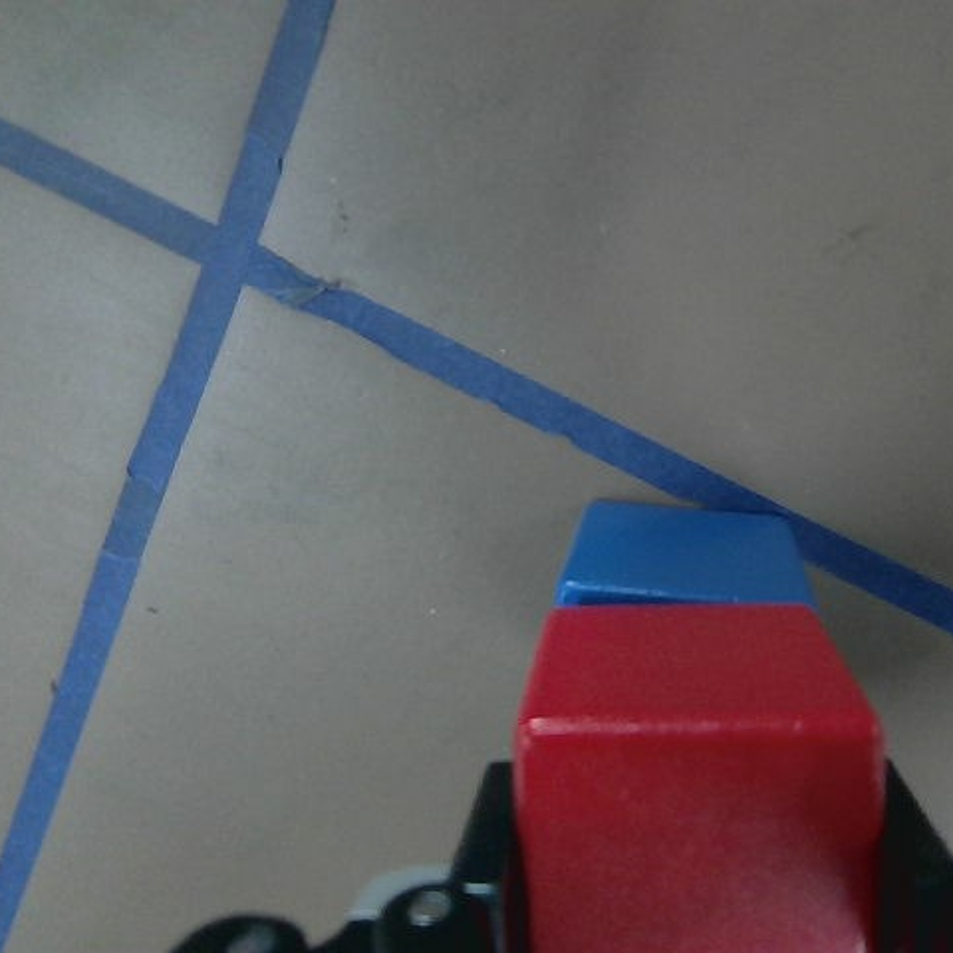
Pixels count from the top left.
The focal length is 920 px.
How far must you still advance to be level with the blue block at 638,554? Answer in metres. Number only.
0.033
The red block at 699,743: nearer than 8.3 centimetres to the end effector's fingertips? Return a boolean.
true
